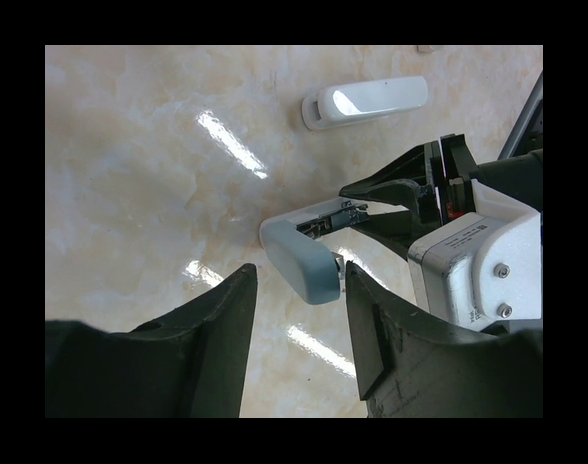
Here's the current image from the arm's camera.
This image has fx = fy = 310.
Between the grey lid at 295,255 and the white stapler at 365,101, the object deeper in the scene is the white stapler.
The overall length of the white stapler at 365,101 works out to 112 mm.
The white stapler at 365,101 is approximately 28 mm in width.
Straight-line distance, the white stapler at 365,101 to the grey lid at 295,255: 152 mm.
